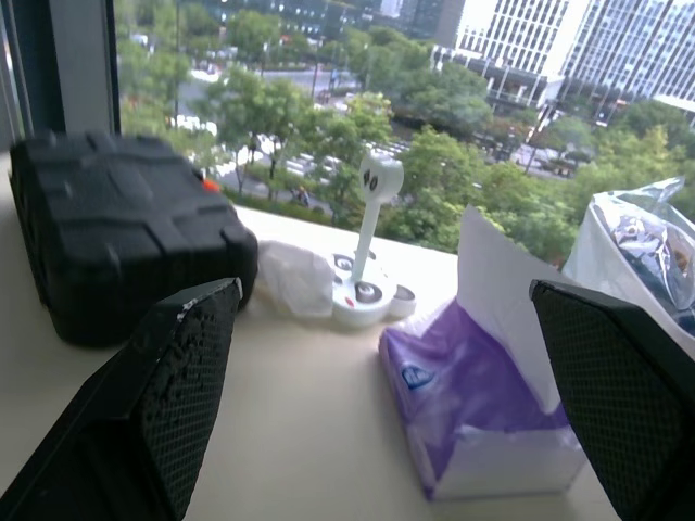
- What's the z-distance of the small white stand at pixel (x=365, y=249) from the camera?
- Looks like 0.431 meters.
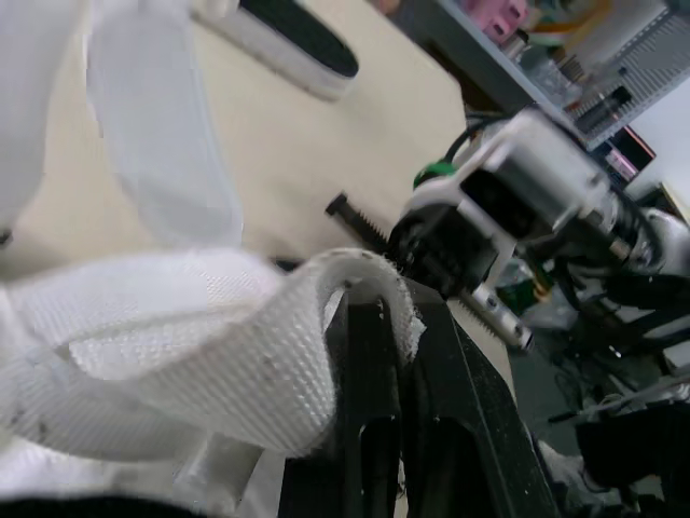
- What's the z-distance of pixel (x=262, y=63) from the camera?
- Looks like 0.308 meters.
